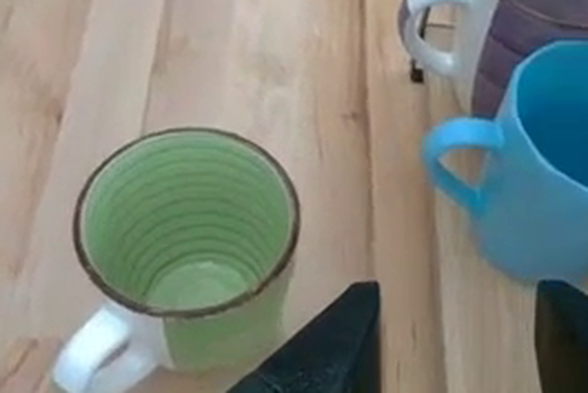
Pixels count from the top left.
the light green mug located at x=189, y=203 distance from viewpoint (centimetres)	33.6
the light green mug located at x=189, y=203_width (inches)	3.1
